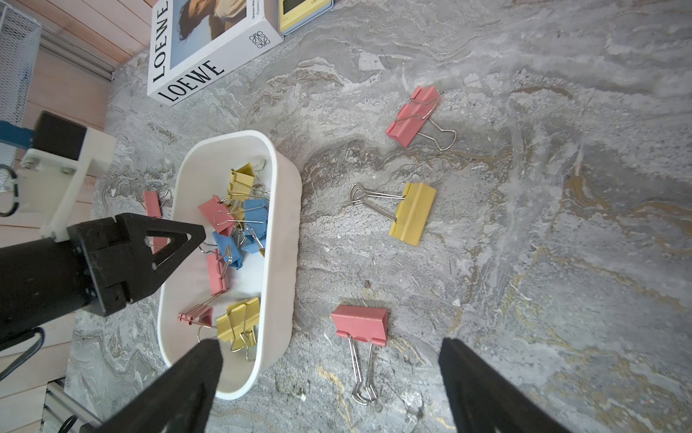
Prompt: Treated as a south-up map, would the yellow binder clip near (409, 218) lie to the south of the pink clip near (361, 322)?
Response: yes

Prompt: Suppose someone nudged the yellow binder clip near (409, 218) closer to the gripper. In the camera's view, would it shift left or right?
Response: left

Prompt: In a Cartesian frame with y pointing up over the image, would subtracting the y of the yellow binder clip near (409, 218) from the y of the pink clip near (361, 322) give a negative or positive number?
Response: negative

